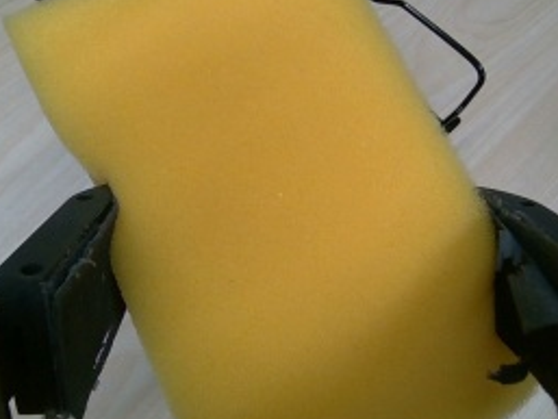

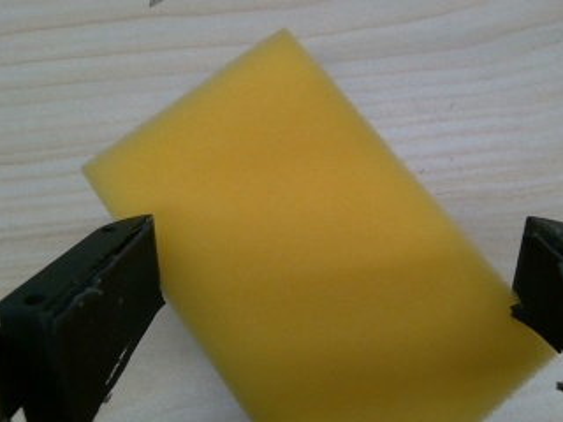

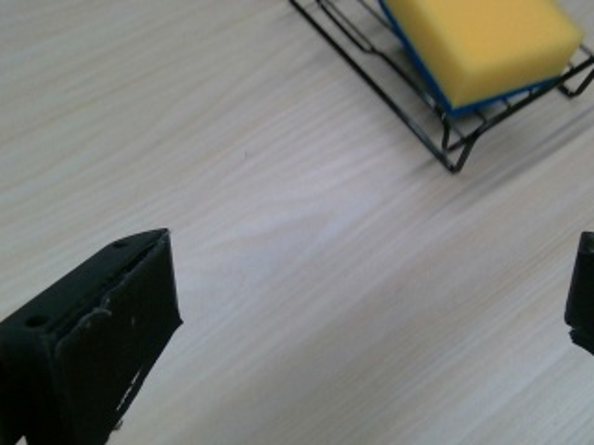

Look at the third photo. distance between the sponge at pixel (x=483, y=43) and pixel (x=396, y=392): 7.1 in
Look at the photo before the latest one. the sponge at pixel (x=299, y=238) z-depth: 3.7 in
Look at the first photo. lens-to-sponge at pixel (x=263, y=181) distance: 3.6 in
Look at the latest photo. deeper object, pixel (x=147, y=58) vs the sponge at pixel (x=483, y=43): pixel (x=147, y=58)
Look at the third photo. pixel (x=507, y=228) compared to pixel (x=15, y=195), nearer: pixel (x=507, y=228)
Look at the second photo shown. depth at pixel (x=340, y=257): 3.6 in
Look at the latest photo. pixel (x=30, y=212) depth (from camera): 10.6 in
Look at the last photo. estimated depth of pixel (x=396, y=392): 7.6 in
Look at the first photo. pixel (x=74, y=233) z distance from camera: 3.1 in
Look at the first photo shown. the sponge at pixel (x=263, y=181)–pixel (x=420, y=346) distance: 1.7 in
